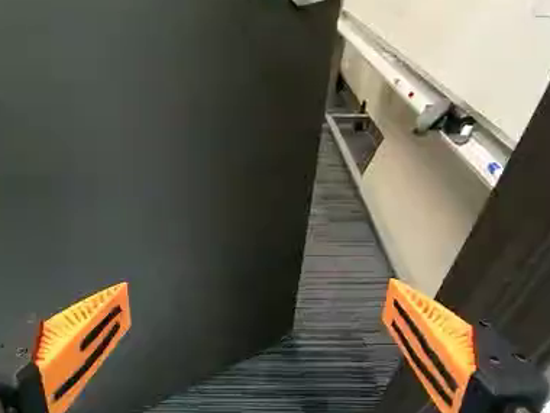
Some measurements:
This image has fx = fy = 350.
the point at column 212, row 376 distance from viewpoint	102 centimetres.
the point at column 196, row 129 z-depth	56 centimetres.
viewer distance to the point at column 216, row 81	54 centimetres.
